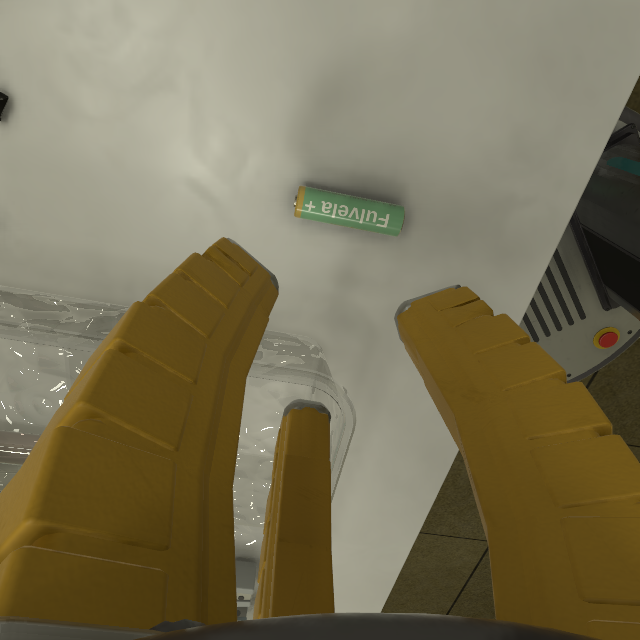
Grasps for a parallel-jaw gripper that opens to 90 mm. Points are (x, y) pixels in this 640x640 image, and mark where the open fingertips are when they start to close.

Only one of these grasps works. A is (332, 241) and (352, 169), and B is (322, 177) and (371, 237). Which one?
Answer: A

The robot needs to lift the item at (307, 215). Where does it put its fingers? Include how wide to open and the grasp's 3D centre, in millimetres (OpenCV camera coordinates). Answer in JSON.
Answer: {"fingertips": [[339, 245], [357, 168]], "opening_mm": 37, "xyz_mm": [13, -52, 210]}

